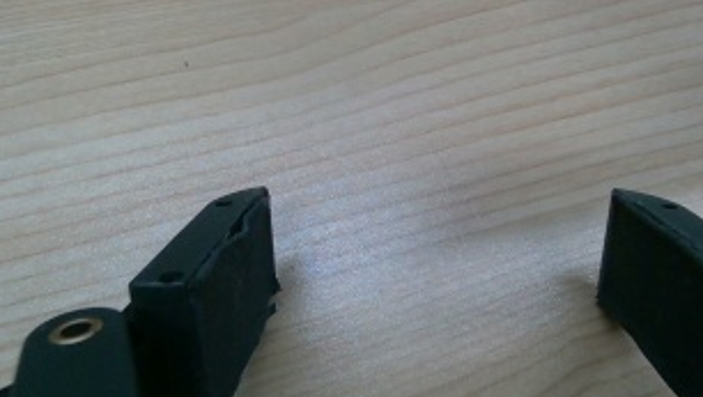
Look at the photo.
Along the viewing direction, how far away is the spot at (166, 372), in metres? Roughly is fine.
I'd say 0.07 metres.
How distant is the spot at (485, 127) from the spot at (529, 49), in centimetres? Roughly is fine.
Looks like 3 centimetres.
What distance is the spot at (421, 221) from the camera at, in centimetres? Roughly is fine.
Around 11 centimetres.
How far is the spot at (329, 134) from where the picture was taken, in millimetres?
It's 127 millimetres away.
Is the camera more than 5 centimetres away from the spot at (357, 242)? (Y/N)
Y
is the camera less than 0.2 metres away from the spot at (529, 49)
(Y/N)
Y
